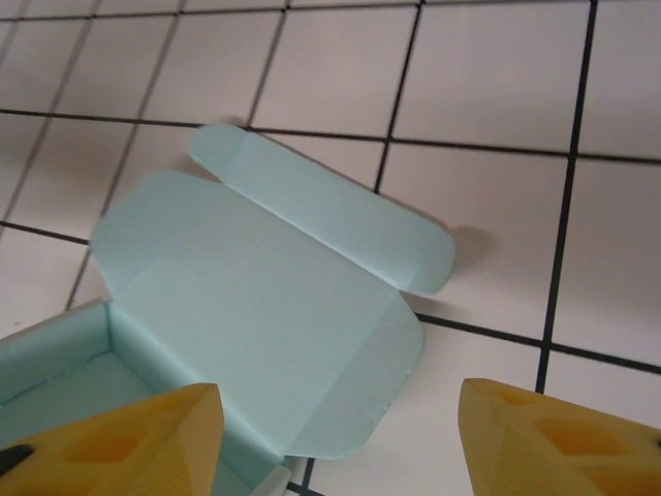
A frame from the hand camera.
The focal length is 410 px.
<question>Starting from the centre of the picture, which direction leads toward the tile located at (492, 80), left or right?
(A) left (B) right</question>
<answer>(B)</answer>
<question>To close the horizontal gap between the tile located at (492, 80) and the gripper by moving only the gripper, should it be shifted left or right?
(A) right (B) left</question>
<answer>(A)</answer>
